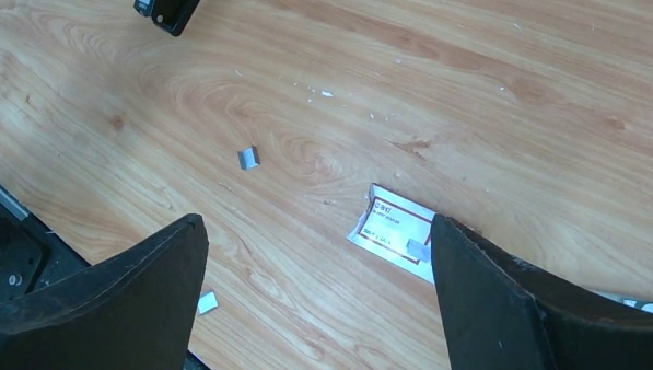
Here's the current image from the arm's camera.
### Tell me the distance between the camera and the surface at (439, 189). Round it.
roughly 29 cm

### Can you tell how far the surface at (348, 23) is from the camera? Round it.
roughly 33 cm

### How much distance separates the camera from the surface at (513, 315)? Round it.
roughly 8 cm

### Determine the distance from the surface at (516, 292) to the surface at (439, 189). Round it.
roughly 21 cm

